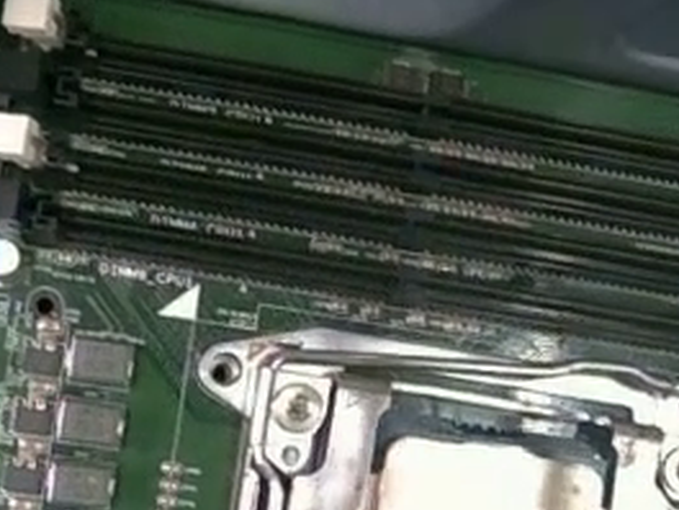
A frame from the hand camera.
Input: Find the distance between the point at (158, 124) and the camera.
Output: about 17.9 cm
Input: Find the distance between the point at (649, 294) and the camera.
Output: about 19.5 cm
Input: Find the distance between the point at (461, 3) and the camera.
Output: about 18.6 cm
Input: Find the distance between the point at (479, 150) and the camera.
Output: about 19.2 cm
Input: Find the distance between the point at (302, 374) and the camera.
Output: about 17.7 cm
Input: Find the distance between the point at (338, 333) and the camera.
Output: about 18.2 cm
